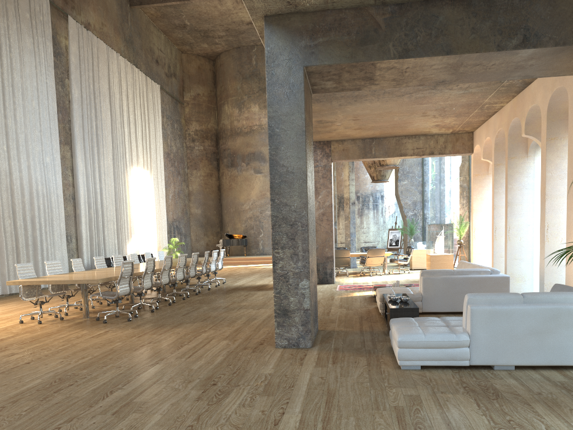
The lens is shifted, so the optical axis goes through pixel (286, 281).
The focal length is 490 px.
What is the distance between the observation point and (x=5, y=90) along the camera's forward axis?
12872 millimetres

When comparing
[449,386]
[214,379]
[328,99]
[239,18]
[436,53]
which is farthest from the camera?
[239,18]

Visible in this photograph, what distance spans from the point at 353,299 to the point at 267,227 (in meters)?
17.5

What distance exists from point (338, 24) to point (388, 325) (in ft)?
12.3

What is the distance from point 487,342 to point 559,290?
1.27 m

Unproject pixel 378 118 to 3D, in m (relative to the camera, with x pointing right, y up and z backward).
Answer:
(2.02, 3.58, -10.78)

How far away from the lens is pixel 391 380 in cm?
450

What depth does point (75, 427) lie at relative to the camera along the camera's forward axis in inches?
142

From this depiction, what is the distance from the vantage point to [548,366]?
478 cm

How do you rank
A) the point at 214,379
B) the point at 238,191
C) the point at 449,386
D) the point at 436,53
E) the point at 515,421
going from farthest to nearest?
1. the point at 238,191
2. the point at 436,53
3. the point at 214,379
4. the point at 449,386
5. the point at 515,421

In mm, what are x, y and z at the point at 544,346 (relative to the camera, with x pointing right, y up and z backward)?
(2426, -609, -4630)

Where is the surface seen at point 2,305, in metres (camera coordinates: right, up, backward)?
(-6.41, -0.54, -11.11)

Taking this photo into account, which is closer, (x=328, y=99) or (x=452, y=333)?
(x=452, y=333)

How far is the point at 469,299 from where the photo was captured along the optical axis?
4797 millimetres

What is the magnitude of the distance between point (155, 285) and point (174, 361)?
4891 millimetres

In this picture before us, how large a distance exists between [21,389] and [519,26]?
6.25 metres

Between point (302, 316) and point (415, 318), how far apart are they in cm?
131

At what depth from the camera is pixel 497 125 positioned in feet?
34.6

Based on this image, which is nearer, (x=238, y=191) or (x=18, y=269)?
(x=18, y=269)

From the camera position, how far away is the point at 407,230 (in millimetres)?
18873

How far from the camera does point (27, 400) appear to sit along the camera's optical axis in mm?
4257

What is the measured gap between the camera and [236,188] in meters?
27.4

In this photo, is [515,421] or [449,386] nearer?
[515,421]
